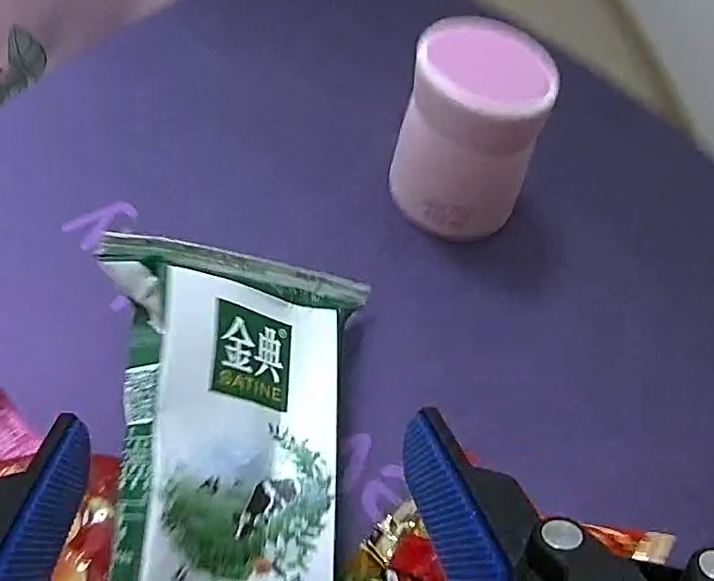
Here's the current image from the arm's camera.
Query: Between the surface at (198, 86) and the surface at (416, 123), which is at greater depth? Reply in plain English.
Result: Comparing the surface at (416, 123) and the surface at (198, 86), the more distant object is the surface at (198, 86).
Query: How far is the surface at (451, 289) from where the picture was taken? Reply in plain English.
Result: The surface at (451, 289) is at a depth of 21.2 cm.
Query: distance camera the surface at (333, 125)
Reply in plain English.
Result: Judging by eye, the surface at (333, 125) is 24.9 cm from the camera.
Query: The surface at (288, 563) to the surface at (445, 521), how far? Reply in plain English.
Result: The direct distance between the surface at (288, 563) and the surface at (445, 521) works out to 5.4 cm.
